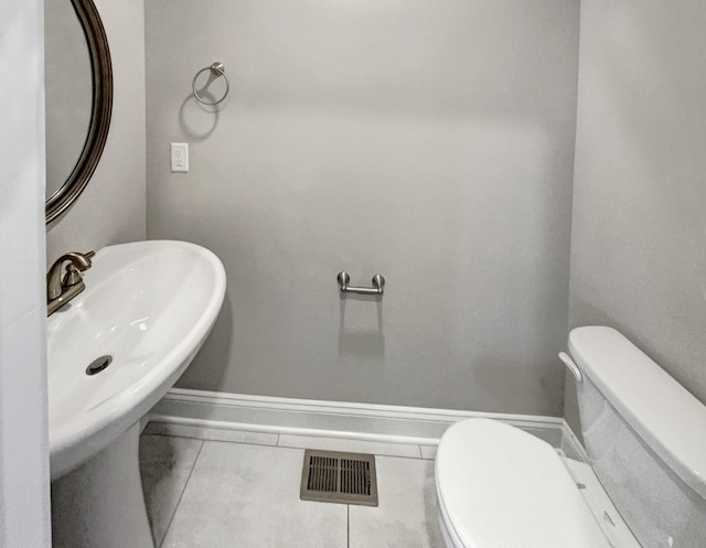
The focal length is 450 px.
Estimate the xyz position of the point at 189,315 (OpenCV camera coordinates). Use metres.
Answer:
(-0.44, 0.11, 1.20)

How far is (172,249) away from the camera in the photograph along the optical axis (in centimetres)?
154

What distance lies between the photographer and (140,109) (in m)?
1.73

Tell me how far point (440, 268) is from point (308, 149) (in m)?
0.69

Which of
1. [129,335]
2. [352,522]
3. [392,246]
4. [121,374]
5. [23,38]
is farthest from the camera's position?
[392,246]

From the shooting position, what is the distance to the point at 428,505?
1560 millimetres

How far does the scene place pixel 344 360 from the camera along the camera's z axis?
1.86 metres

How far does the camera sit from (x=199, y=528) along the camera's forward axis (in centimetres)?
142

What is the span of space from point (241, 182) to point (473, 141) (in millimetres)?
910

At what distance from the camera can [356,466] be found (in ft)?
5.65

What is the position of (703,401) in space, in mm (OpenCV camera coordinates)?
(811, 296, 1042)

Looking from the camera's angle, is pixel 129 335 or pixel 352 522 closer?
pixel 129 335

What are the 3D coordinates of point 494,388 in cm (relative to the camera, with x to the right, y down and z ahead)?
(58, 47, 184)

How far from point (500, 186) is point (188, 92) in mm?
1253

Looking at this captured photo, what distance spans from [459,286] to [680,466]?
1.06 m

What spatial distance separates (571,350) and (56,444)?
1145mm

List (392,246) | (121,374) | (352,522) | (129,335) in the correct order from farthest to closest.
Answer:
(392,246), (352,522), (129,335), (121,374)

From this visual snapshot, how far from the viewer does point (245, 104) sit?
172cm

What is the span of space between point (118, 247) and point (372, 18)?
1.23m

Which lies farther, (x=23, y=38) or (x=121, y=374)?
(x=121, y=374)

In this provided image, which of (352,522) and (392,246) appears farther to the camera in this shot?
(392,246)

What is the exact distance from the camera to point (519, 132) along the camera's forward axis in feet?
5.51

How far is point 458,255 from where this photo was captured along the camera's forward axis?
1762 millimetres
